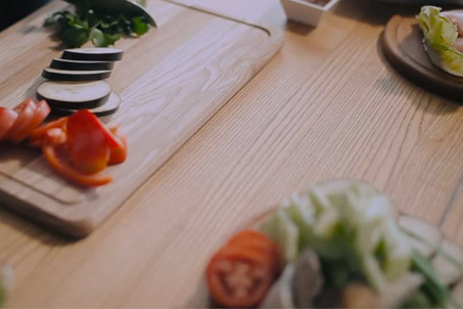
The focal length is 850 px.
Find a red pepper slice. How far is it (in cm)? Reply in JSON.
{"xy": [67, 168], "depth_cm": 87.8}
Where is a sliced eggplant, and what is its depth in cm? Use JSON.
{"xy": [75, 94], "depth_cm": 95.3}
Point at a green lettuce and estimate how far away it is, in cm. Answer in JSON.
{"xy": [445, 43], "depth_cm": 105.0}
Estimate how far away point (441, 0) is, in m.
1.21
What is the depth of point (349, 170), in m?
0.94
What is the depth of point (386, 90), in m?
1.06
